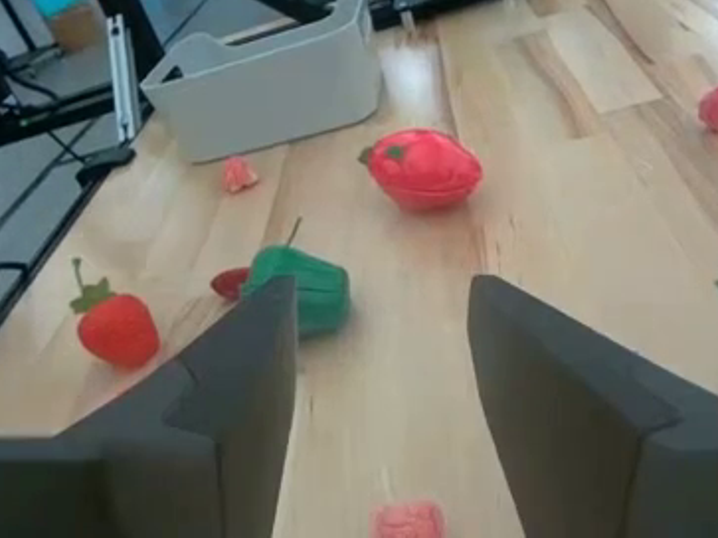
Which side of the red fruit at pixel (x=422, y=165) needs a block so the strawberry at pixel (x=119, y=337) can't slide sideways into it, left or right, from the camera's view?
=> Left.
Which vertical line of a 3x3 composition grid lies closer to the strawberry at pixel (x=119, y=337): right or left?
=> Left.
If you swept your eyes down from the top edge of the picture, which of the strawberry at pixel (x=119, y=337) or the red fruit at pixel (x=422, y=165) would you come to first?
=> The red fruit.
If this photo were flipped vertically, would the red fruit at pixel (x=422, y=165) appear on the right or left side of the gripper?
=> Right.
